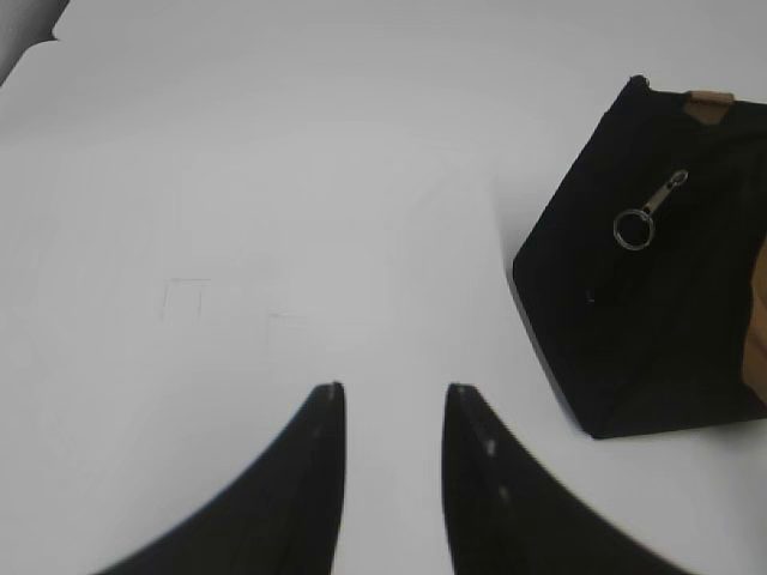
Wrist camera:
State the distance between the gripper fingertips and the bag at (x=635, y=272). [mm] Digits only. 200
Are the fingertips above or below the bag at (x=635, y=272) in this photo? below
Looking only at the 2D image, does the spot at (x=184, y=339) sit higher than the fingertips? yes
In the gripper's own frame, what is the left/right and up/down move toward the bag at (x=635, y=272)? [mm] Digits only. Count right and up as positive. [115, -26]
